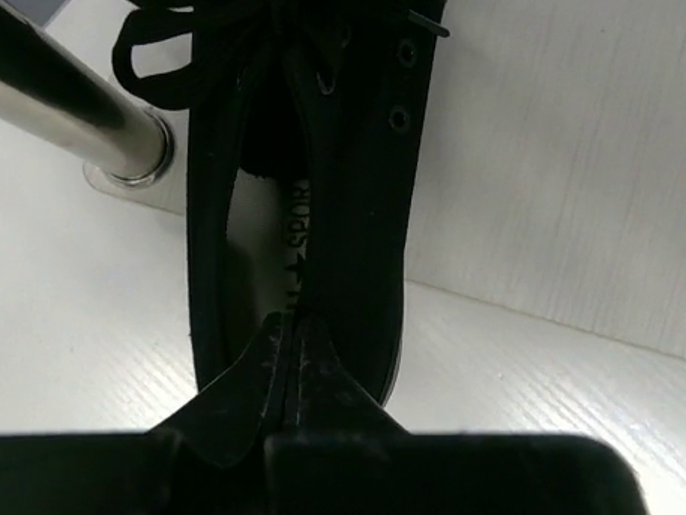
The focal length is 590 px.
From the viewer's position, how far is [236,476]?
49mm

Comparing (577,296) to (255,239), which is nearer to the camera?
(255,239)

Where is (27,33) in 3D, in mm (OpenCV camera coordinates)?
(-72, -51, 131)

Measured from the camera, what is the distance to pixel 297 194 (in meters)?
0.18

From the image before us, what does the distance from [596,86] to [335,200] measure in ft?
0.36

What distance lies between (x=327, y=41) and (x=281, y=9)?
1.5 cm

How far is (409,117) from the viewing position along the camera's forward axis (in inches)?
6.83

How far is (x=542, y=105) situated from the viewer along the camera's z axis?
20.8cm

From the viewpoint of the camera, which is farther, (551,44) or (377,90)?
(551,44)

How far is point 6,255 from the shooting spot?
285mm

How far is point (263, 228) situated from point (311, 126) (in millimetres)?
36

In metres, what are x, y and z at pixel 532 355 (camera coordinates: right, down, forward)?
(0.084, 0.043, 0.263)

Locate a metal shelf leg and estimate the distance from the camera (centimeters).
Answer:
[0,60], 12.5 centimeters

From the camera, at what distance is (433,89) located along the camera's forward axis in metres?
0.21

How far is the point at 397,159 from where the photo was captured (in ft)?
0.56

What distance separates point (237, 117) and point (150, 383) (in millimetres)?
157

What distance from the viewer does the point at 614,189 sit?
8.01 inches

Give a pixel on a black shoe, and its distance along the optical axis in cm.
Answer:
(315, 120), 16.3 cm

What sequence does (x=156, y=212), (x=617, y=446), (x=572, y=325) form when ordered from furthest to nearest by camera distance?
(x=156, y=212) > (x=617, y=446) > (x=572, y=325)
